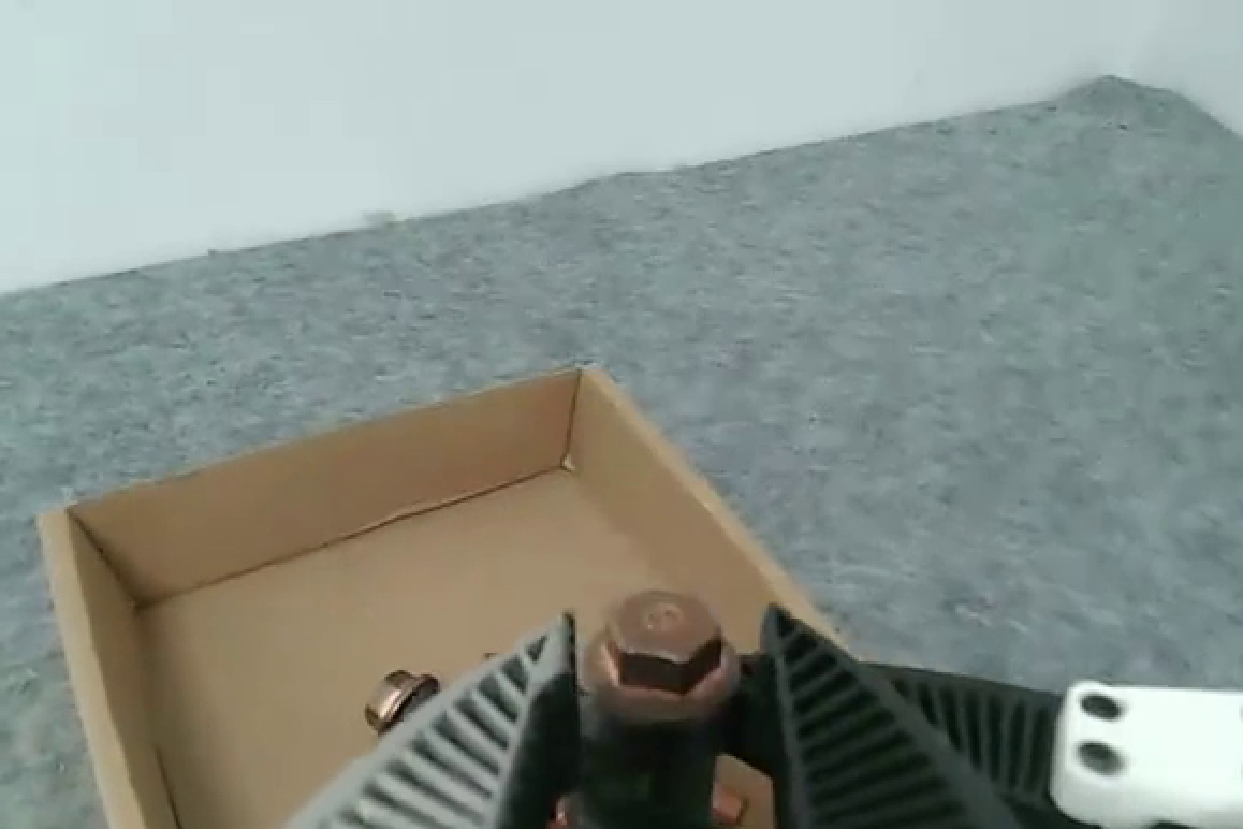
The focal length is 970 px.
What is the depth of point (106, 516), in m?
0.23
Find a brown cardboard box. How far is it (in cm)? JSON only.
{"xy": [237, 600], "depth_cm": 24.7}
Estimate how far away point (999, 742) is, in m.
0.12
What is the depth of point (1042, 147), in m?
0.47
